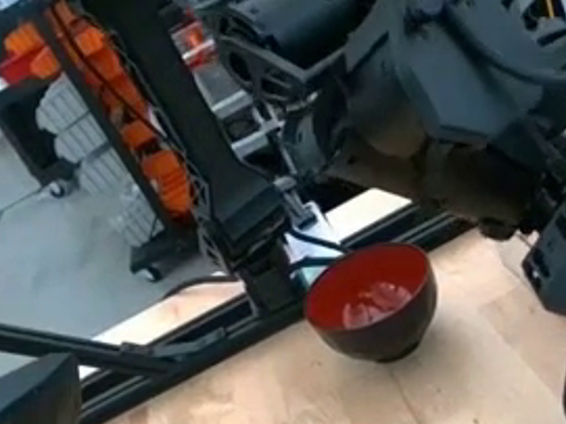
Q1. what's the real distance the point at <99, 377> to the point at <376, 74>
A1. Approx. 0.56 m

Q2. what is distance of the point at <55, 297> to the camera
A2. Approx. 3.18 m

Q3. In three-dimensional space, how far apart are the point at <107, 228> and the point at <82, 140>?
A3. Approx. 0.90 m

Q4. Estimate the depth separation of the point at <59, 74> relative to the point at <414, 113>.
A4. Approx. 2.44 m

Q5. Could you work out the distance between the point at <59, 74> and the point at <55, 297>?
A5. Approx. 1.08 m

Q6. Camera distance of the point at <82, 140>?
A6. Approx. 2.81 m

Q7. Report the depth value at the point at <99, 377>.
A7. Approx. 0.74 m

